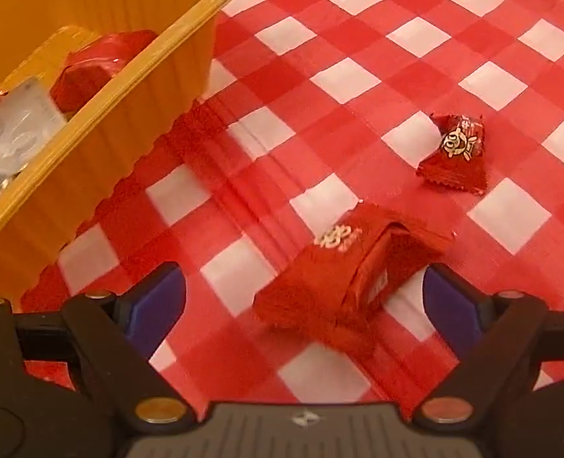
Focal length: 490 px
the depth at the spot at (x=106, y=235)? Tell me briefly.
It's roughly 0.223 metres from the lens.

Determine whether the spot at (x=356, y=161) or the spot at (x=372, y=298) is closer to the camera. Tell me briefly.
The spot at (x=372, y=298), it seems.

How much larger is the depth of the spot at (x=561, y=8) than that of the spot at (x=523, y=139)? Tell me briefly.
0.034 metres, approximately.

the depth at the spot at (x=75, y=171)? Tell me briefly.
Somewhere near 0.194 metres.

Tell me how far into the scene the spot at (x=467, y=130) sits, measured from the camera. Tell me briefly.
That's 0.195 metres.

